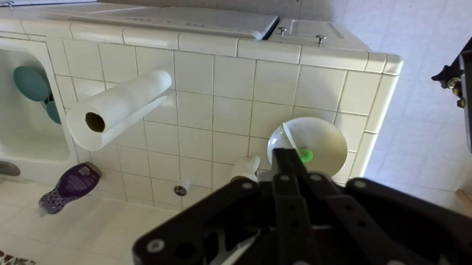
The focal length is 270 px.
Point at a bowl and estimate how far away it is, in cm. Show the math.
Pixel: (330, 140)
Opposite edges: (268, 142), (347, 149)
Size in the image = √((347 − 268)² + (149 − 142)²) = 79 px
Actual size ≈ 21.2 cm
Distance = focal length × actual size ÷ size in the image = 270 × 21.2 ÷ 79 = 72.5 cm
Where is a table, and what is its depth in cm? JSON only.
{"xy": [229, 114], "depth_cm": 77.2}
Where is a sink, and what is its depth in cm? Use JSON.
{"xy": [29, 136], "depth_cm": 115.9}
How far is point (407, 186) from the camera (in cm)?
189.0
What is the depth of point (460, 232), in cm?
9.1
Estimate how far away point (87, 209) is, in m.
1.00
